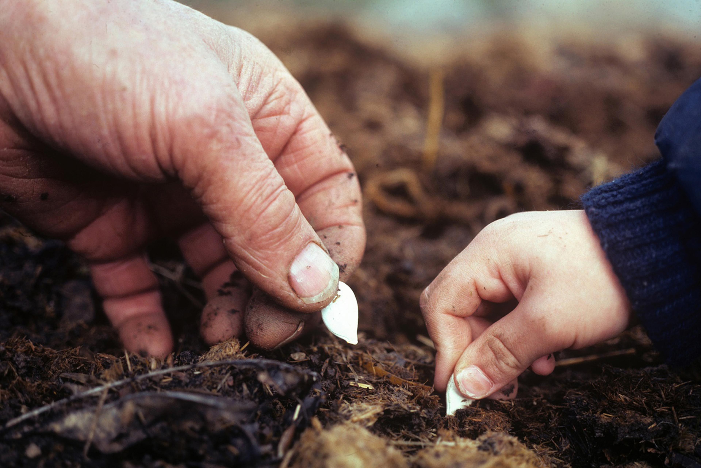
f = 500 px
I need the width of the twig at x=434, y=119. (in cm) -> 0.7 centimetres
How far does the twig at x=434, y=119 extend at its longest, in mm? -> 45 millimetres
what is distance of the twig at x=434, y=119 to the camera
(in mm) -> 214 millimetres
